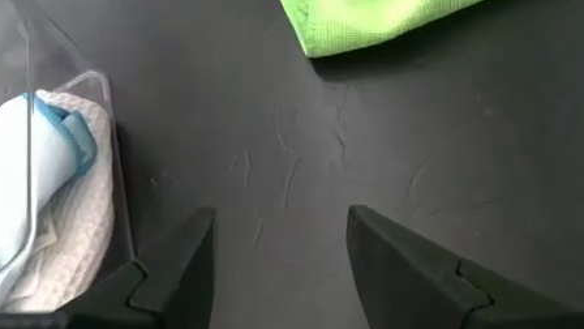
Question: As seen in the photo, which lies farther from the camera: point (39, 47) or point (455, 128)?
Answer: Point (39, 47).

Question: Compare the depth of point (325, 78) and point (482, 172); which is closer to the camera?
Answer: Point (482, 172).

Question: Could you work out the distance between point (482, 172) and point (43, 225)? I need it in cm.
Answer: 24 cm.

Question: Compute the norm of the vector from point (39, 47) to point (58, 240). I need it in cm.
Answer: 22 cm.

Question: Calculate the distance from point (443, 317) to point (325, 78). I need it in cm.
Answer: 20 cm.

Question: Pick the farther one: point (58, 240) or point (443, 317).
Answer: Point (58, 240).

Question: Let me know the depth of point (43, 225). I need it in cm.
Answer: 23 cm.

